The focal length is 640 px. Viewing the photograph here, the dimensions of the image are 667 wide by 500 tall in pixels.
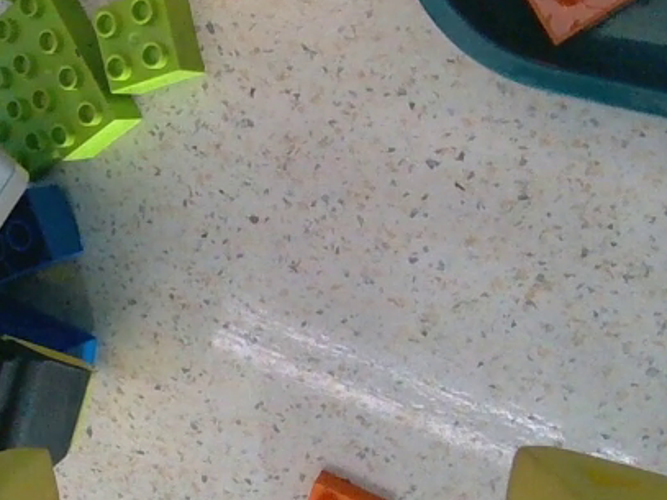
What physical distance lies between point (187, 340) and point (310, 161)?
0.09 meters

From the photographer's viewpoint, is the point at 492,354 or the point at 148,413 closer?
the point at 492,354

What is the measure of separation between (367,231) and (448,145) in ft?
0.14

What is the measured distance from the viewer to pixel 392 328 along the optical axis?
0.24 metres

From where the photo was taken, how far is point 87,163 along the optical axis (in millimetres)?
266

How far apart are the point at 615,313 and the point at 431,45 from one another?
107mm

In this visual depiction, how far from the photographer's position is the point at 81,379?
0.764 ft

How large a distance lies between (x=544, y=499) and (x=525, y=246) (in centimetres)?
14.5

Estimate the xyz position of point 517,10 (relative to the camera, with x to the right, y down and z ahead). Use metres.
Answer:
(0.055, -0.072, 0.198)

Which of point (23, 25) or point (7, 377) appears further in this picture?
point (23, 25)

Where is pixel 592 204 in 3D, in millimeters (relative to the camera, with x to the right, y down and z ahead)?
(82, -15, 213)

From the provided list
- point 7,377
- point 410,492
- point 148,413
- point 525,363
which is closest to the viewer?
point 7,377

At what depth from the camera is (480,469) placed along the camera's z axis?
0.24 m

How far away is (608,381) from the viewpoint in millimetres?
223

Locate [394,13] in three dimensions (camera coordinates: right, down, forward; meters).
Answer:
(0.020, -0.080, 0.219)

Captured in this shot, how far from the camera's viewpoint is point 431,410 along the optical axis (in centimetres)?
24.3

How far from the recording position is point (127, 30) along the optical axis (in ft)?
0.74

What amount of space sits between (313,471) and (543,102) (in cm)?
16.5

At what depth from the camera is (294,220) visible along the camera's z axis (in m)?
0.24

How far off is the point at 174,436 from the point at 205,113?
14.2 cm

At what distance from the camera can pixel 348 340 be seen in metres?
0.25

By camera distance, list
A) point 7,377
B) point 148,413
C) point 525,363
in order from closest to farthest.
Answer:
point 7,377
point 525,363
point 148,413
